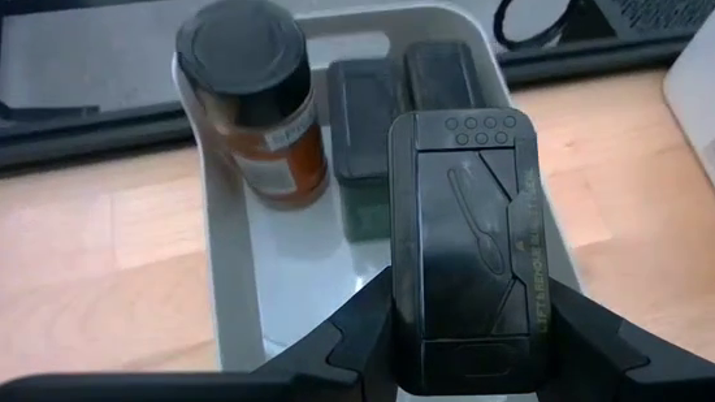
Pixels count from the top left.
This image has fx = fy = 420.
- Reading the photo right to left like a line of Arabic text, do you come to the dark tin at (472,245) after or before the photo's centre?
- Before
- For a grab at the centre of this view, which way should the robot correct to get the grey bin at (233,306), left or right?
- Left
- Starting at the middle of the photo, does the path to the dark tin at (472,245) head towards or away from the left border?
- Away from
